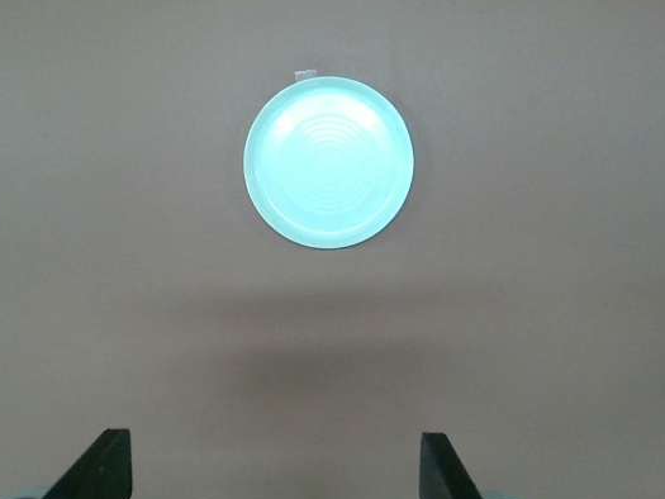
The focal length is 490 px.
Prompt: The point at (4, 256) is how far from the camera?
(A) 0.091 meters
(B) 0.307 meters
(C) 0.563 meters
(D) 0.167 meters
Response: (C)

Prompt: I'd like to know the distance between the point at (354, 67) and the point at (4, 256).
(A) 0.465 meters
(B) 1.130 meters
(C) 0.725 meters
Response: (A)

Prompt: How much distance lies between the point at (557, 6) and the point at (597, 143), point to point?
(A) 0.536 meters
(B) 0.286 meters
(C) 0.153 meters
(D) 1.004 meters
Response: (C)

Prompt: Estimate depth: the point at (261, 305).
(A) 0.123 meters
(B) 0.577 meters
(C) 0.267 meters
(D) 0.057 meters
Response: (B)

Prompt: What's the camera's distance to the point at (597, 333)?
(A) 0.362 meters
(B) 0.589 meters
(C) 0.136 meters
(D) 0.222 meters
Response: (B)

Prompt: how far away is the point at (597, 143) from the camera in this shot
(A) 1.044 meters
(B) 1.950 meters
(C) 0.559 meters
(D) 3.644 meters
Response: (C)

